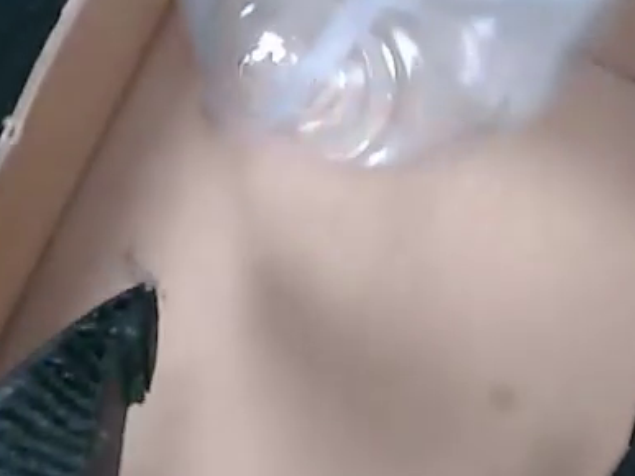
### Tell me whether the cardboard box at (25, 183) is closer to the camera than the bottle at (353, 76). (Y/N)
Y

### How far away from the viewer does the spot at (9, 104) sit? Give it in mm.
about 146 mm

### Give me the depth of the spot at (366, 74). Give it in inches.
about 5.9 in

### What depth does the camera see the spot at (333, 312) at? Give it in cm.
about 15.8 cm

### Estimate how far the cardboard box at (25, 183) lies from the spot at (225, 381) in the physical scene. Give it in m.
about 0.061 m

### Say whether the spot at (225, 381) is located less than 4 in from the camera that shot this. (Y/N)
N

